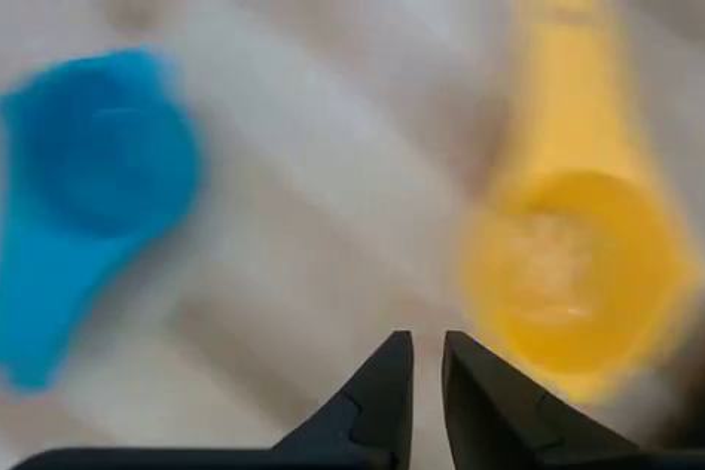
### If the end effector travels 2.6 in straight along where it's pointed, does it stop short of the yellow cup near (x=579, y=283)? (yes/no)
yes

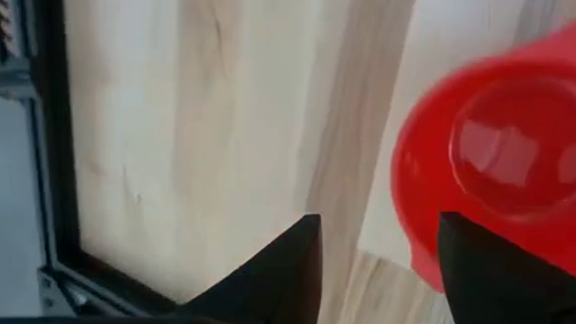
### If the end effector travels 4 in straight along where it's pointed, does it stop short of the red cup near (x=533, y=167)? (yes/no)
no

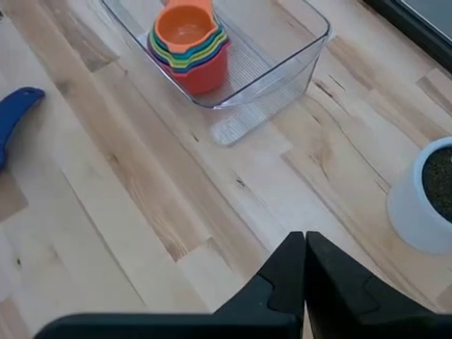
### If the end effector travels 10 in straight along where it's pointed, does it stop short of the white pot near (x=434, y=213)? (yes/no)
no

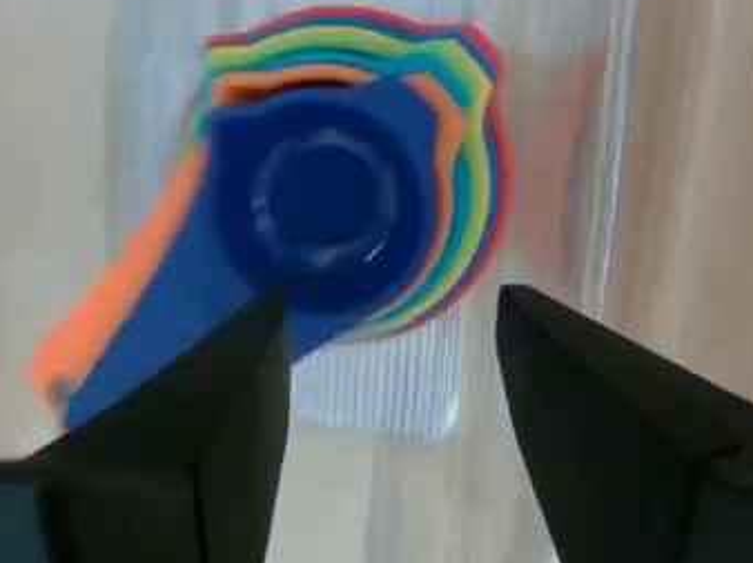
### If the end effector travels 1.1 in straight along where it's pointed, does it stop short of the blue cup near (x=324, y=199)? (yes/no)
yes

